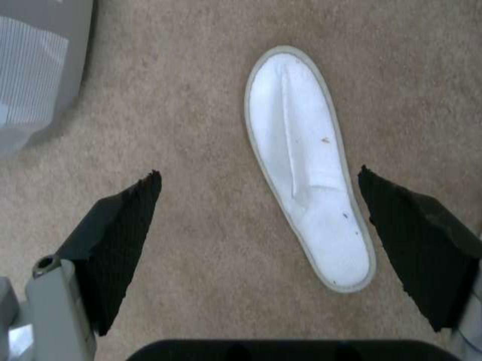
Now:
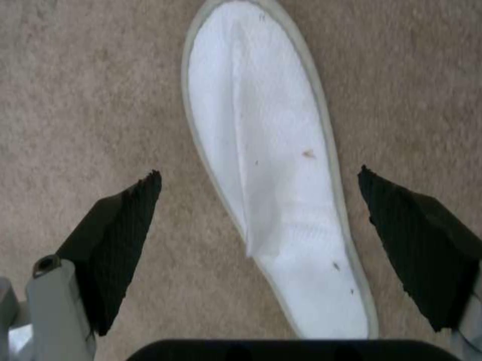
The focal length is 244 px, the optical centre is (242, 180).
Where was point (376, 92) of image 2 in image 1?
[363, 101]
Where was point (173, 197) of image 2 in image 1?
[228, 183]
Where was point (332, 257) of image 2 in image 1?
[342, 209]
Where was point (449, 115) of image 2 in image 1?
[404, 112]
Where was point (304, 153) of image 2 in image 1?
[322, 140]
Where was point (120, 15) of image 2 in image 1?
[202, 63]
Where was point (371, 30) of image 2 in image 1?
[358, 67]
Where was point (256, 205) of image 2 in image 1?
[296, 168]
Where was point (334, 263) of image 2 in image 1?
[344, 213]
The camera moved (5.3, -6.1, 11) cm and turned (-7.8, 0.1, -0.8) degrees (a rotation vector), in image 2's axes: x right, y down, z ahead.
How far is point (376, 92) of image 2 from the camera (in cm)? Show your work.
In image 1: (363, 101)
Lens distortion: small, but non-square pixels can throw off triangulation
Estimated depth: about 16.6 cm
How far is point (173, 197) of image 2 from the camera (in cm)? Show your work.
In image 1: (228, 183)
Lens distortion: small
Without the rotation = (228, 183) rotated by (7.8, -0.1, 0.8) degrees = (228, 149)
Disparity in x = 228 - 173 = 55 px
Pixels from centre = 228 - 242 = -14 px
Depth = (focal length * move right - pixels from centre * move ahead) / disparity = (244 * 5.3 - (-14) * 11) / 55 = (1293.2 - (-154)) / 55 = 1447.2 / 55 = 26.3 cm
